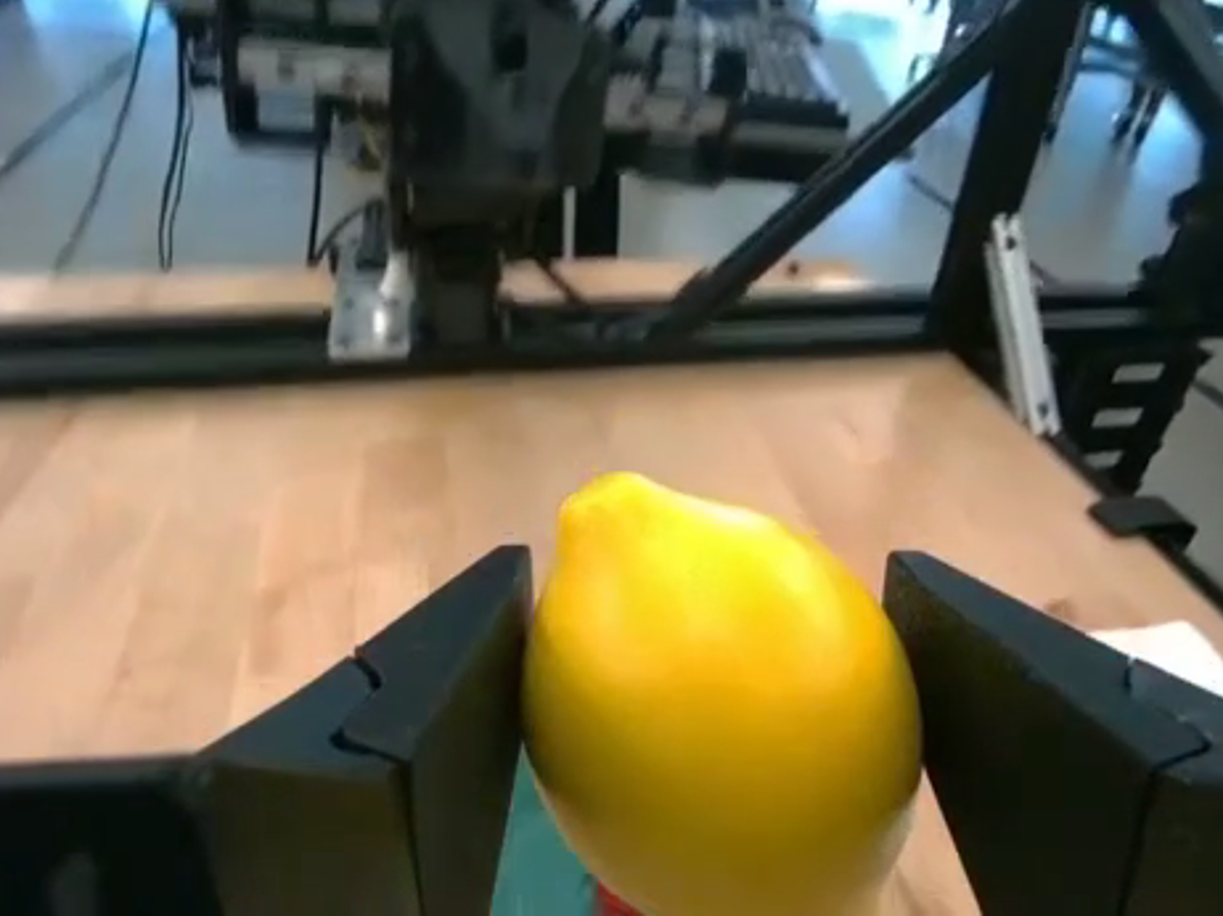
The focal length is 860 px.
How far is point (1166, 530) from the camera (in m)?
0.482
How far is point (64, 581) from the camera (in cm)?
38.9
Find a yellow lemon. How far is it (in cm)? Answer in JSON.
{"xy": [721, 692], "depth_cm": 8.3}
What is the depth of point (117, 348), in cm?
53.5
